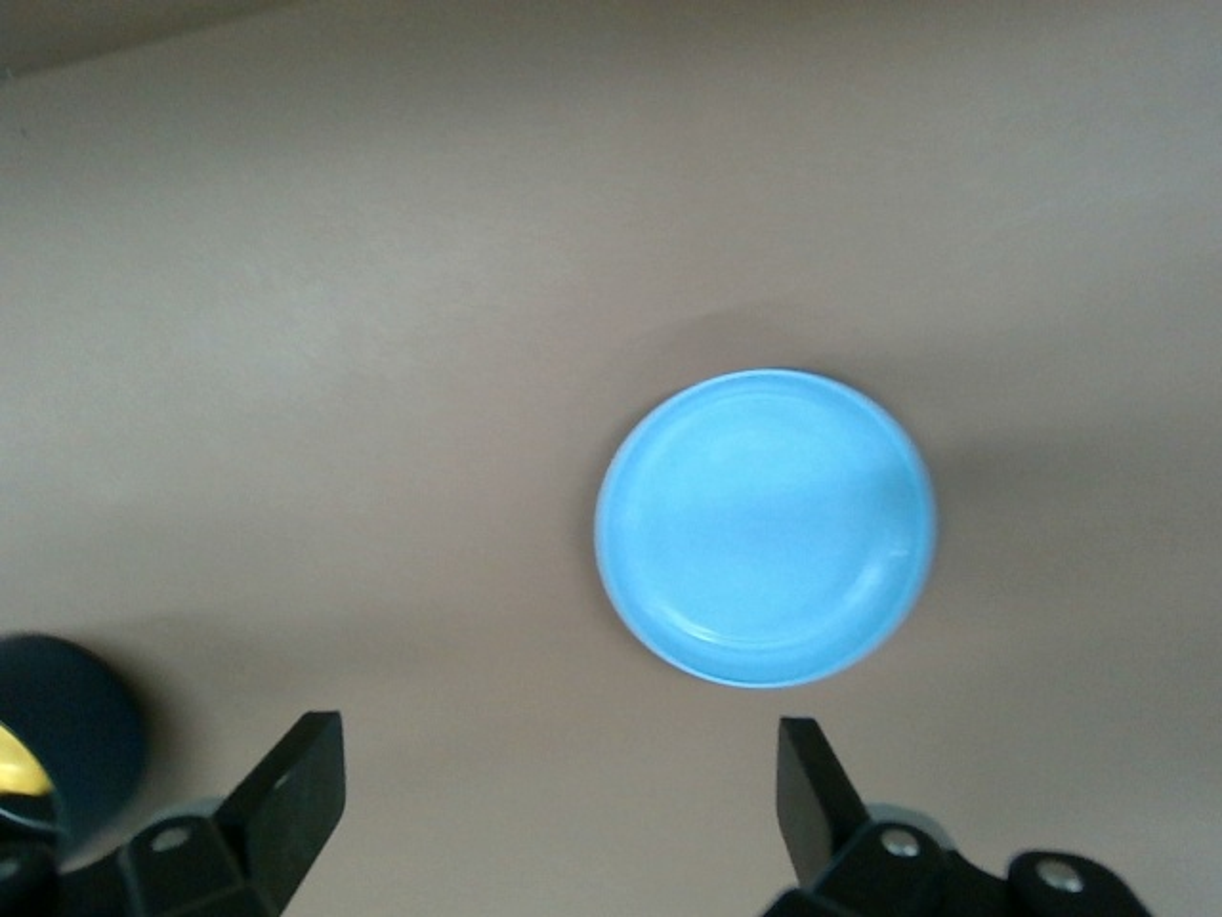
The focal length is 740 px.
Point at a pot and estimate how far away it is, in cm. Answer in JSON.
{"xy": [67, 738], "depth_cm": 45.4}
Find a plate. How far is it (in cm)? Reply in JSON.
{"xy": [764, 528], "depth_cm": 46.1}
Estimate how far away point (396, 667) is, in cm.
50.0
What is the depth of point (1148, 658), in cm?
46.8
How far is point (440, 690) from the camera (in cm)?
50.1
